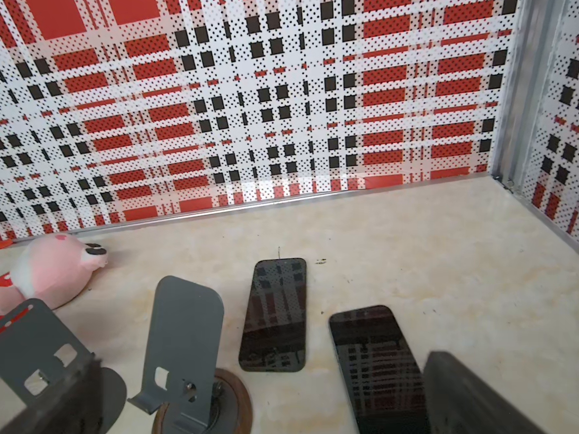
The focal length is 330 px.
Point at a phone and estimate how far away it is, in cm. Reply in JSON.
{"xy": [273, 330], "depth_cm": 37.3}
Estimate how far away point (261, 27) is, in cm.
49.8
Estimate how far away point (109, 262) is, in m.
0.53
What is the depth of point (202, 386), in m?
0.26
